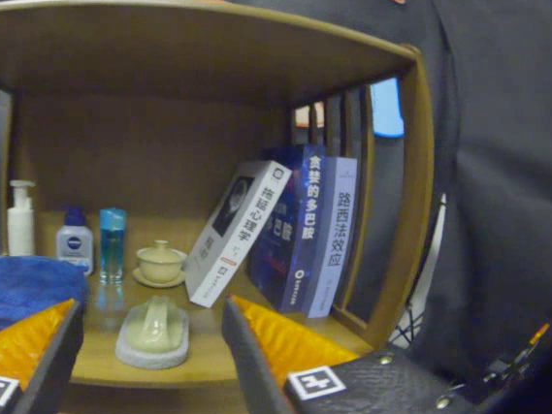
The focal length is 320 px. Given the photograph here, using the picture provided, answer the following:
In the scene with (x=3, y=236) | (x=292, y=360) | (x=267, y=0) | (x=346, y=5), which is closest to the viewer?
(x=292, y=360)

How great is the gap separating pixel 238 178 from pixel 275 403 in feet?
1.604

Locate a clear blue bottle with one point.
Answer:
(112, 244)

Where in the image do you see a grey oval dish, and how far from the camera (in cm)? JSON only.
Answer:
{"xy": [152, 334], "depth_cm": 26.4}

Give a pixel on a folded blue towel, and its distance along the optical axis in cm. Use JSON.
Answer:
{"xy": [3, 288], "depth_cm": 23.0}

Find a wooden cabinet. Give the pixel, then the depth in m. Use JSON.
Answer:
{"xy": [404, 209], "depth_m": 0.338}

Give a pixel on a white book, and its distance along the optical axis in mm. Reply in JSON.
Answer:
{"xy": [237, 232], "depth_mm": 420}

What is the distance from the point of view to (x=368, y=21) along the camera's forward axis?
741 mm

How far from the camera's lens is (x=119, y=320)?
33.7 centimetres

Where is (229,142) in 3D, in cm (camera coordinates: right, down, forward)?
(-8.3, -13.7, 57.2)

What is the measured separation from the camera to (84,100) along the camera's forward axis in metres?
0.454

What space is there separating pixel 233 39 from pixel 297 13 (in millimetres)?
515

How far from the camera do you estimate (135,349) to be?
0.253 metres

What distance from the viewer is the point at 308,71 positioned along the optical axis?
0.378m

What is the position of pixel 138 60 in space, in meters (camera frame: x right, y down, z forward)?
(-0.153, -0.206, 0.320)

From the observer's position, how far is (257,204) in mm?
424

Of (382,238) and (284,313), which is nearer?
(284,313)

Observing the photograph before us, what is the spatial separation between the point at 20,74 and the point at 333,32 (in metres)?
0.411

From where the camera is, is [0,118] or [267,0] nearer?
[0,118]

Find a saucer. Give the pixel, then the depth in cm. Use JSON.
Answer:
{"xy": [161, 282], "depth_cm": 46.1}

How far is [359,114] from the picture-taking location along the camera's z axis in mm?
436

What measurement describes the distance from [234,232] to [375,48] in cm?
31.1

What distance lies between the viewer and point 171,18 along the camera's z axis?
0.225 m
